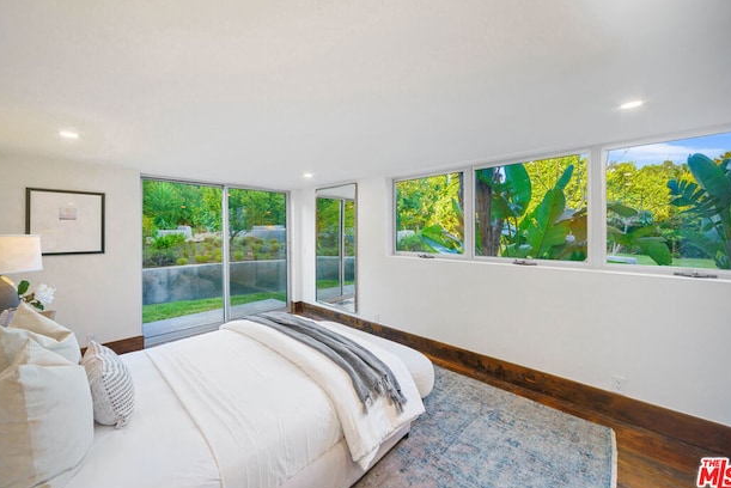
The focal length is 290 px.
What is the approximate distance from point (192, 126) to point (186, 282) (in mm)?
2900

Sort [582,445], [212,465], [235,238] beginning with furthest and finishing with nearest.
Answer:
[235,238] > [582,445] > [212,465]

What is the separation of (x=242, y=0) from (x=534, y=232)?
2.96 metres

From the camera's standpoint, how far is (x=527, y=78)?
149 cm

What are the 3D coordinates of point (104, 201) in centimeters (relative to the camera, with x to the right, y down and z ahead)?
(-305, -50, 351)

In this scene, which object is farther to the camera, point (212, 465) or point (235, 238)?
point (235, 238)

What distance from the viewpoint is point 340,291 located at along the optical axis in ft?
16.9

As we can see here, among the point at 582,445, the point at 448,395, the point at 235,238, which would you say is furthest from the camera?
the point at 235,238

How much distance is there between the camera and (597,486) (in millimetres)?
1693

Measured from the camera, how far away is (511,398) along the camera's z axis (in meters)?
2.60

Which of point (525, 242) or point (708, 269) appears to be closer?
point (708, 269)

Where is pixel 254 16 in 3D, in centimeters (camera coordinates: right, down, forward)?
(-41, -84, 109)

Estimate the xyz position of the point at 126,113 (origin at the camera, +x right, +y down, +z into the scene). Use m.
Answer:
(-1.57, -0.86, 1.97)

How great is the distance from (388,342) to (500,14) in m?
2.39

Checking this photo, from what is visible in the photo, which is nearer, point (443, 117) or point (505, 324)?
point (443, 117)

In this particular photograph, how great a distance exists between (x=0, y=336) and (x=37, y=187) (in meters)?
2.83

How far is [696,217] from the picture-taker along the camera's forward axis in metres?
2.17

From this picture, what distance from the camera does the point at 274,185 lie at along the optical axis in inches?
197

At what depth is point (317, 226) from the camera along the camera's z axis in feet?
17.0

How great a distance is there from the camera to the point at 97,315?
3483 mm

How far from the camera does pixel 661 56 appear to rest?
1.28 meters

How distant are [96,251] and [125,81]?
2.82m

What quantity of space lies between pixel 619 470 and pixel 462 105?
2.51 meters
